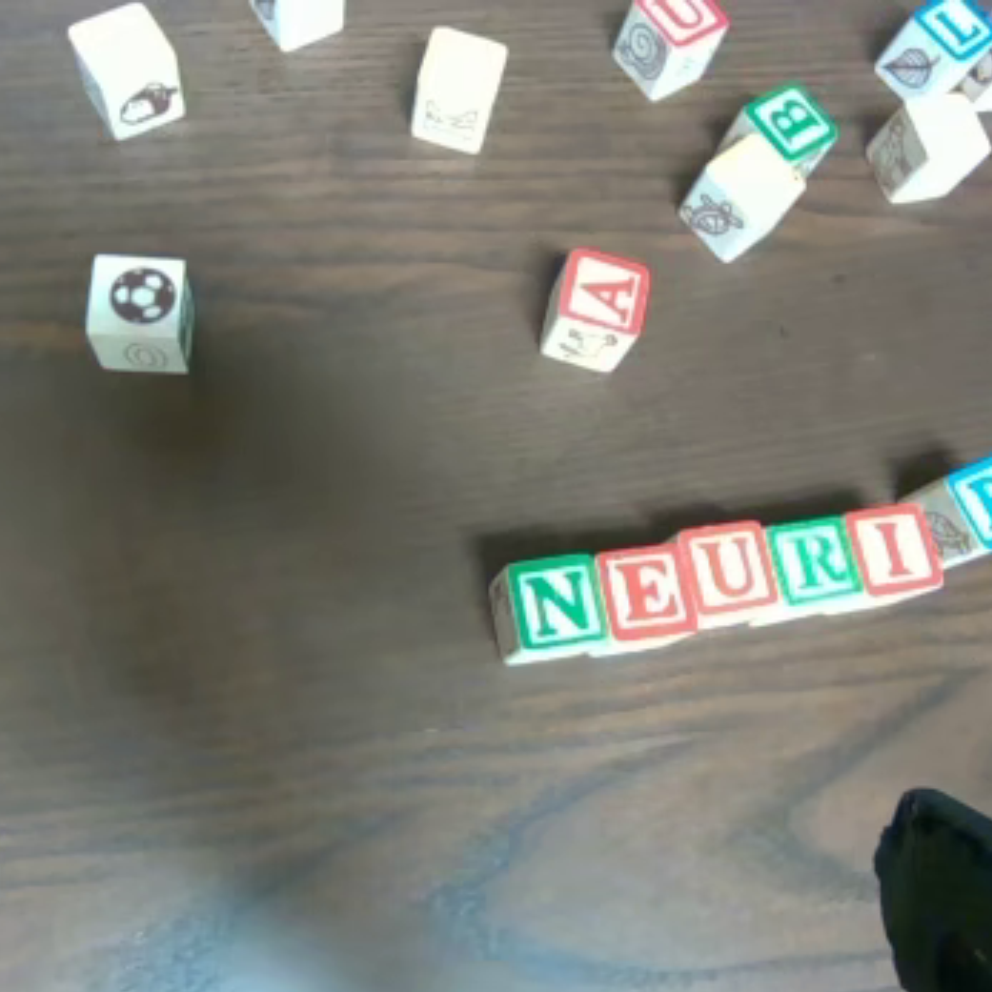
Question: How do I reposition the tool tip sideways and up or down so it's aimed at the cube located at column 141, row 301? Answer in meters. Reply in plain English.
Answer: In the wrist camera view, aligning the jaws with the cube located at column 141, row 301 takes a move of 0.094 metres to the left and 0.001 metres up.

Question: Which way must you shift to be aligned with the green-lettered block located at column 547, row 590: left or right? Reply in plain English.
Answer: With the gripper as reference, the green-lettered block located at column 547, row 590 sits to the right.

